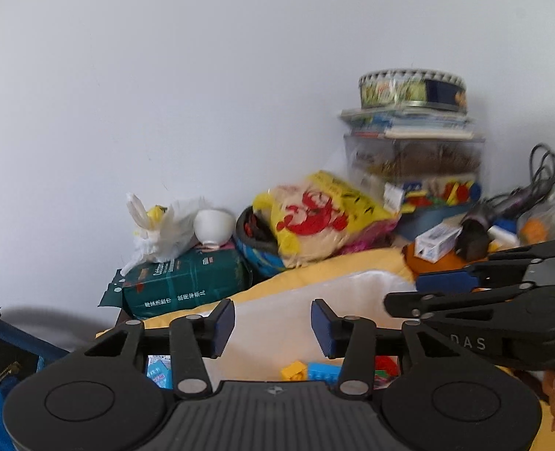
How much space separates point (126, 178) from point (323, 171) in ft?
1.558

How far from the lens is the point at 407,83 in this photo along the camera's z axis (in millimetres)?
424

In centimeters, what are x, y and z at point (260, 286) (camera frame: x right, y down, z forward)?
(-3.1, 11.2, 49.7)

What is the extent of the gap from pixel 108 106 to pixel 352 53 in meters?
0.646

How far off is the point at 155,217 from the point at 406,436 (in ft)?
1.754

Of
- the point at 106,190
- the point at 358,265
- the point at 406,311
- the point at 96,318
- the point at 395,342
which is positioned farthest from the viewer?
the point at 96,318

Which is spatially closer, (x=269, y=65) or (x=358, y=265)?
(x=358, y=265)

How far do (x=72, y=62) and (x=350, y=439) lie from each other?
783 mm

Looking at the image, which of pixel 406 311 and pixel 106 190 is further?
pixel 106 190

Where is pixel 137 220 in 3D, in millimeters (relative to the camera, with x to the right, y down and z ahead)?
(-241, -11, 431)

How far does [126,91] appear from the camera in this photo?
51.5cm

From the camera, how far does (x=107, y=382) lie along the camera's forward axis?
2.08 inches

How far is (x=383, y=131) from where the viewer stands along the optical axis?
0.458 meters

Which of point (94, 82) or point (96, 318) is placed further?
point (96, 318)

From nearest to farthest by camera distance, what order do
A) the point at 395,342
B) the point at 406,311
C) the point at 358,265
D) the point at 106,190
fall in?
the point at 395,342, the point at 406,311, the point at 358,265, the point at 106,190

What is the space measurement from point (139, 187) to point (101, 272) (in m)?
0.263

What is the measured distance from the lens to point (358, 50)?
0.637 m

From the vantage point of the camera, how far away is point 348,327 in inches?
3.86

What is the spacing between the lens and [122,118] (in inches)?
21.00

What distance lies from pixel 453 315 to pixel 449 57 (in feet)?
2.443

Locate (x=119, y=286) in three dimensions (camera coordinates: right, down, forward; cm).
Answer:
(-35.4, 13.1, 53.1)

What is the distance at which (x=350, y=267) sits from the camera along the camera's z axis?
18.47 inches

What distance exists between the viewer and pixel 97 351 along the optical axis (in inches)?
2.68
